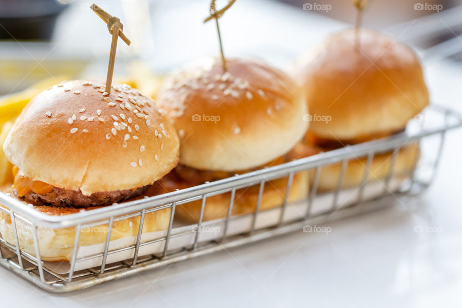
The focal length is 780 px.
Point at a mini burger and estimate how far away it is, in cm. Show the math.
Location: (87, 160)
Endpoints: (1, 234), (153, 104)
Size in the image = √((153 − 1)² + (234 − 104)²) = 200 px
Physical size ≈ 8.0 cm
Distance from the camera = focal length × physical size ÷ size in the image = 780 × 8.0 ÷ 200 = 31.2 cm
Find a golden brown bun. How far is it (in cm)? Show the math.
Location: (66, 236)
Endpoints: (3, 236), (168, 222)
Size in the image = √((168 − 3)² + (236 − 222)²) = 166 px
Physical size ≈ 6.5 cm
Distance from the camera = focal length × physical size ÷ size in the image = 780 × 6.5 ÷ 166 = 30.5 cm
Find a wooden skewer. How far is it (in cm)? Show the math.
Location: (115, 33)
Endpoints: (105, 11), (109, 92)
Size in the image = √((109 − 105)² + (92 − 11)²) = 81 px
Physical size ≈ 3.3 cm
Distance from the camera = focal length × physical size ÷ size in the image = 780 × 3.3 ÷ 81 = 31.8 cm
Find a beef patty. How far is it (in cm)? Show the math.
Location: (81, 198)
Endpoints: (21, 197), (149, 186)
Size in the image = √((149 − 21)² + (197 − 186)²) = 128 px
Physical size ≈ 5.2 cm
Distance from the camera = focal length × physical size ÷ size in the image = 780 × 5.2 ÷ 128 = 31.7 cm
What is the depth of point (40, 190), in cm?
31.2
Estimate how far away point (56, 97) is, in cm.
32.1
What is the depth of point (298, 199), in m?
0.363
